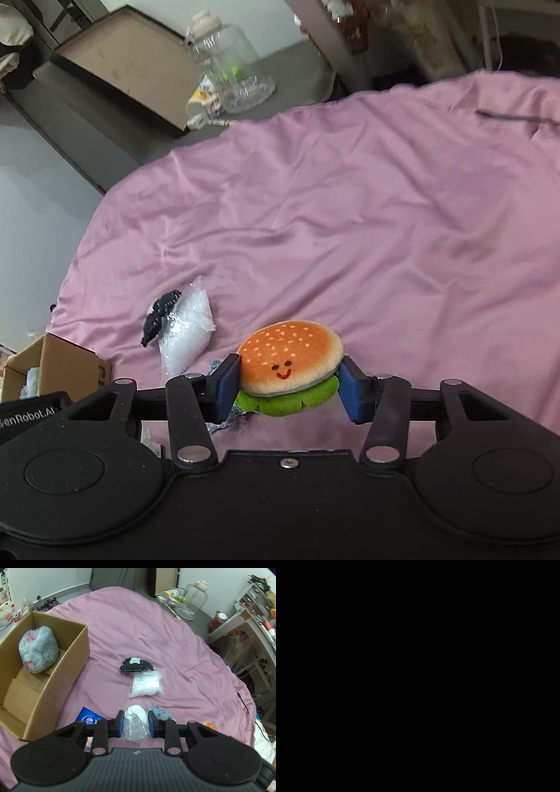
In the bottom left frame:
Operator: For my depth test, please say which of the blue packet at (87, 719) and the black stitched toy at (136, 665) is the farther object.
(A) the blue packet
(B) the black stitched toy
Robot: B
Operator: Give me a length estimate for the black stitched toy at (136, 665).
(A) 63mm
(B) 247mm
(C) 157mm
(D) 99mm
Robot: A
